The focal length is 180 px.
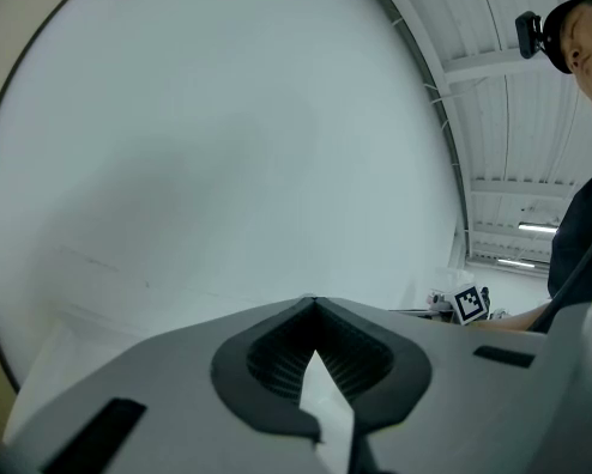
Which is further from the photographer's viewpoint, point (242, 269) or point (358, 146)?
point (358, 146)

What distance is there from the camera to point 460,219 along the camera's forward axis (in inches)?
110.68

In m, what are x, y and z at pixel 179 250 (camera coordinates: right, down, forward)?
(-0.248, 0.035, 0.358)

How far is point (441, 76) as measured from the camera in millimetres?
833

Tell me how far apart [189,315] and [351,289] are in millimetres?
590

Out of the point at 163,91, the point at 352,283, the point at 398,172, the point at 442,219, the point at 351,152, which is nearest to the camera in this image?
the point at 163,91

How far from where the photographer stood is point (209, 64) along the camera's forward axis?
0.29 meters

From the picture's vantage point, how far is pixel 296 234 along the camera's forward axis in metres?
0.53

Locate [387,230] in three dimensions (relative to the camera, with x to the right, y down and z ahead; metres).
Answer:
(0.462, -0.025, 0.850)

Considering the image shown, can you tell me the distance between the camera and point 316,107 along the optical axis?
48.0cm

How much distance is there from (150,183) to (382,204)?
2.788 ft

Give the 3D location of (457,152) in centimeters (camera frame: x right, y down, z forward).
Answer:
(189.7, -94.6, 150.9)

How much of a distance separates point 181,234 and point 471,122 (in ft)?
8.45

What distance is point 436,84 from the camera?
0.93 m

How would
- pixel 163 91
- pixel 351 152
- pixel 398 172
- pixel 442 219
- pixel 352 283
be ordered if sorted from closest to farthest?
pixel 163 91
pixel 351 152
pixel 352 283
pixel 398 172
pixel 442 219

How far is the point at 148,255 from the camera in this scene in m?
0.32

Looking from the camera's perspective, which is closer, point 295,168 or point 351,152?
point 295,168

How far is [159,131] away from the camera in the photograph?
0.933ft

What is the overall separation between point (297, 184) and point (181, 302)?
16.35 inches

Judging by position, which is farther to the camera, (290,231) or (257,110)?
(290,231)

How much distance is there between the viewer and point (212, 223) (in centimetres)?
38.9

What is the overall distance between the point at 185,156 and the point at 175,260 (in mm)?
219

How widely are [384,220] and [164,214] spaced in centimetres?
84.3
